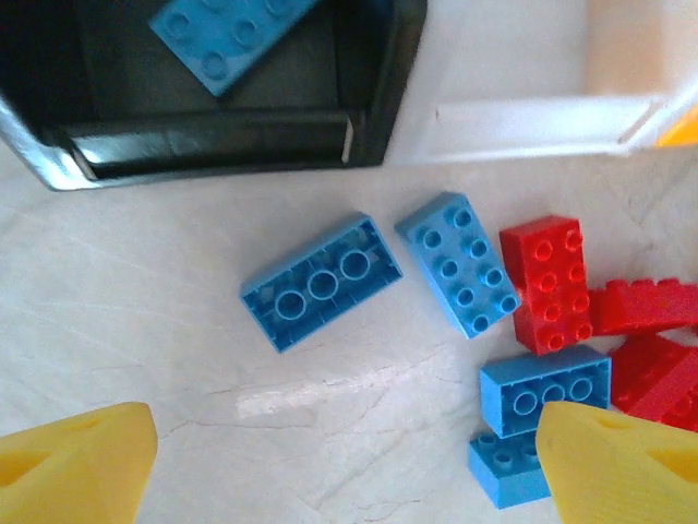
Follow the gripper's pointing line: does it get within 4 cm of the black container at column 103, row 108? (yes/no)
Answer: no
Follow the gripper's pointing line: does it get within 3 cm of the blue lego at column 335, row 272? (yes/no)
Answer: yes
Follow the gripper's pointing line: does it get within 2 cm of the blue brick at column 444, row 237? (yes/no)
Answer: no
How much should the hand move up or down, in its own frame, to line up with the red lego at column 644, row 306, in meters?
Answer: down by 0.036
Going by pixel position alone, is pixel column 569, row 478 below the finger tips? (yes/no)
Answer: yes
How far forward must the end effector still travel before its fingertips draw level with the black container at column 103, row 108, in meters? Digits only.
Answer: 0.110
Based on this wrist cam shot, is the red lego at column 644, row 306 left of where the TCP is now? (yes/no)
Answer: no
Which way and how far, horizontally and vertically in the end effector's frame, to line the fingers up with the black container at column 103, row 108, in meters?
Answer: left by 0.096 and up by 0.054
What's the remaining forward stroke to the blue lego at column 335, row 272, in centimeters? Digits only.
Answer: 9.7
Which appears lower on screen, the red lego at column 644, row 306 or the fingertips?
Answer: the fingertips
